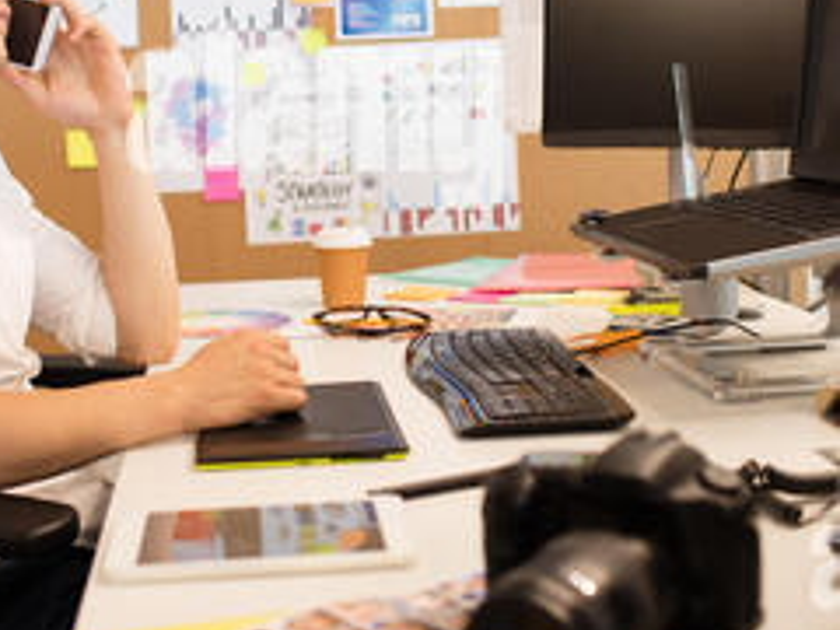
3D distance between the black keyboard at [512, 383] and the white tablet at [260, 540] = 0.48 m
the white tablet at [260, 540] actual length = 0.23 m
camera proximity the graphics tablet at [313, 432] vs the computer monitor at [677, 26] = the graphics tablet
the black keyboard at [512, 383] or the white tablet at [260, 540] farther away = the black keyboard
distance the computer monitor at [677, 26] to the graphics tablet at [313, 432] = 0.92 m
